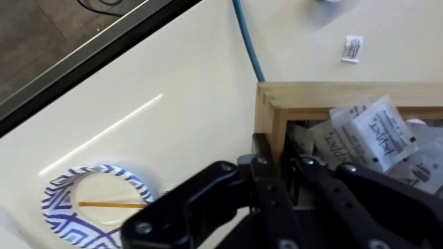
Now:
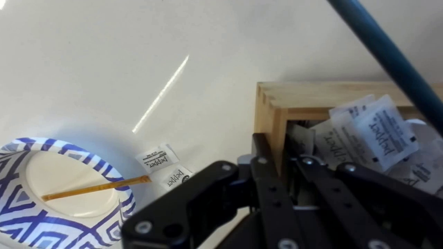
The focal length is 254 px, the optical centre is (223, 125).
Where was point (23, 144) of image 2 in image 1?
[108, 169]
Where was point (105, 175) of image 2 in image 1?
[146, 199]
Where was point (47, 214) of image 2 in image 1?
[77, 216]
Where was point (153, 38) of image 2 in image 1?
[202, 129]
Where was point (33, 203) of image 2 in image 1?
[71, 206]
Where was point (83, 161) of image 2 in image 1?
[137, 187]
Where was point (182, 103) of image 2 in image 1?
[203, 165]
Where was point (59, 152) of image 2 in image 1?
[126, 179]
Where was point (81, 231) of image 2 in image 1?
[98, 234]
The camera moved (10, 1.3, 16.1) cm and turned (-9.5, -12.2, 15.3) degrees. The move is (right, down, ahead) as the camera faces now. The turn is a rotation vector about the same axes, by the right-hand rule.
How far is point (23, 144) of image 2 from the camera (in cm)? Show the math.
Same point in image 1: (108, 169)
Lens distortion: small
Corrected for the turn = (108, 169) rotated by (9.5, 12.2, -15.3) degrees = (178, 145)
Disparity in x = 178 − 23 = 155 px
Pixels from centre = 178 − 223 = -45 px
Depth = (focal length × move right − pixels from centre × move ahead) / disparity = (254 × 10 − (-45) × 16.1) / 155 = (2540 − (-724.5)) / 155 = 3264.5 / 155 = 21.1 cm
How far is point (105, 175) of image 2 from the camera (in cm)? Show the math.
Same point in image 1: (146, 199)
Lens distortion: small
Corrected for the turn = (146, 199) rotated by (9.5, 12.2, -15.3) degrees = (219, 163)
Disparity in x = 219 − 105 = 114 px
Pixels from centre = 219 − 223 = -4 px
Depth = (focal length × move right − pixels from centre × move ahead) / disparity = (254 × 10 − (-4) × 16.1) / 114 = (2540 − (-64.4)) / 114 = 2604.4 / 114 = 22.8 cm
